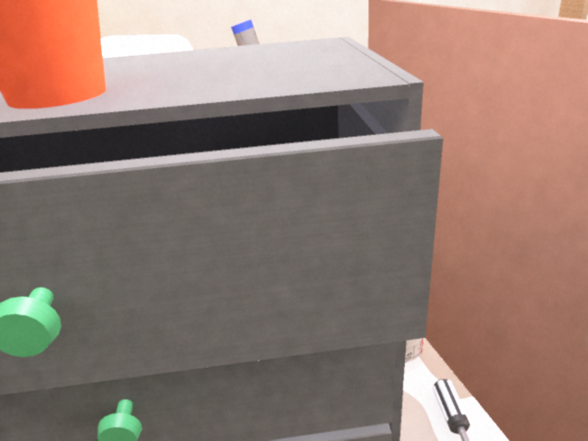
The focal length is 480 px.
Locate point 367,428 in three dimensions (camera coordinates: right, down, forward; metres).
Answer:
(0.059, 0.169, 0.385)

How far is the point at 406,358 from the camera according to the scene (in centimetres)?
60.4

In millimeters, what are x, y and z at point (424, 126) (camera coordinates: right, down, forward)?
(294, -212, 1068)

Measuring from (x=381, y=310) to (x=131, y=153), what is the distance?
253 millimetres

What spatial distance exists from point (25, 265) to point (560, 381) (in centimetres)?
86.9

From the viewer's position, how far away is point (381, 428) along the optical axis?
38.5cm

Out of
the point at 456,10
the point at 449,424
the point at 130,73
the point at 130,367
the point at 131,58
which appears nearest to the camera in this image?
the point at 130,367

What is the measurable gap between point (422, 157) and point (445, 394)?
409mm

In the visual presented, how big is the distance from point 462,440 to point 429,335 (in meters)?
0.775

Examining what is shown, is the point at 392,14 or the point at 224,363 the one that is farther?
the point at 392,14

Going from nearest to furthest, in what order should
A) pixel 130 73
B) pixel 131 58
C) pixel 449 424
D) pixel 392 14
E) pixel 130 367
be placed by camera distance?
pixel 130 367
pixel 130 73
pixel 131 58
pixel 449 424
pixel 392 14

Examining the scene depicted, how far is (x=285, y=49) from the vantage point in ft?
1.283

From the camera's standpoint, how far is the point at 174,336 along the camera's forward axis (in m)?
0.249

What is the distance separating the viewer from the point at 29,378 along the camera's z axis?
0.822ft

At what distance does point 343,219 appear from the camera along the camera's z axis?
0.227 meters

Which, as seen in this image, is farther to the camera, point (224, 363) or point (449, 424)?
point (449, 424)

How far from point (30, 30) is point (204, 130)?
16.5 centimetres

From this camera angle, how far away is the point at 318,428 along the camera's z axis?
0.368m

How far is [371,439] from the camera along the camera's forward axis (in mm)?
382

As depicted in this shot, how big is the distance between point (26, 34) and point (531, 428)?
102.6cm

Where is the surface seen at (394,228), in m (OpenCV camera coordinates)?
(0.049, 0.004, 0.233)

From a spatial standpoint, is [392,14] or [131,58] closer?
[131,58]

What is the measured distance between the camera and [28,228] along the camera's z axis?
211 millimetres
